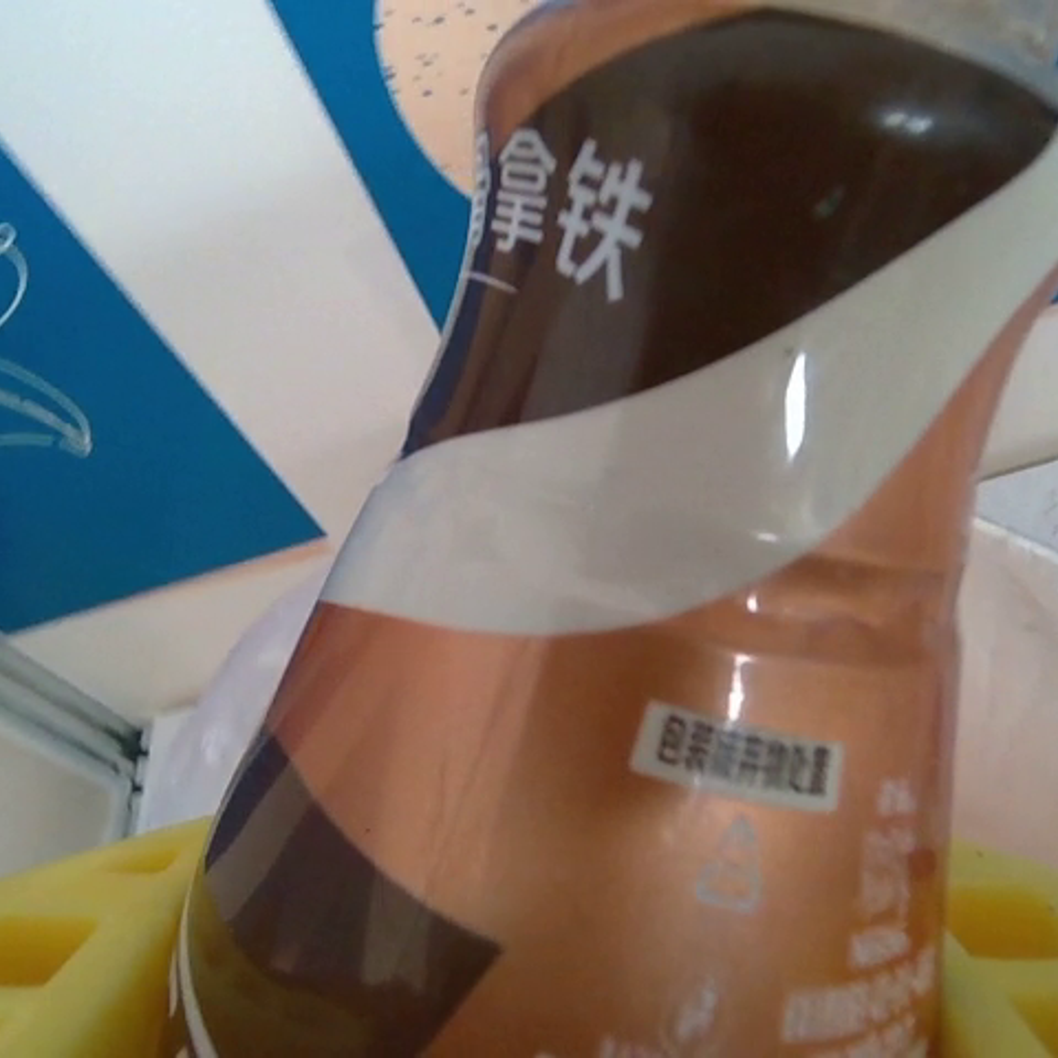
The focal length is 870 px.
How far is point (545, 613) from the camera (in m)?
0.06
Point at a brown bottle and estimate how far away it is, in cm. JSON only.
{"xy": [589, 787], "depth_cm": 5.8}
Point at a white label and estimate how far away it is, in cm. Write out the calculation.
Location: (684, 748)
Opposite edges: (638, 737), (838, 782)
Size in pixels = √((838 − 638)² + (782 − 737)²) = 205 px
True size ≈ 1.4 cm
Depth = focal length × true size / size in pixels = 870 × 1.4 / 205 = 5.9 cm
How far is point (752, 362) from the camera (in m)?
0.07
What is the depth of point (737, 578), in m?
0.06
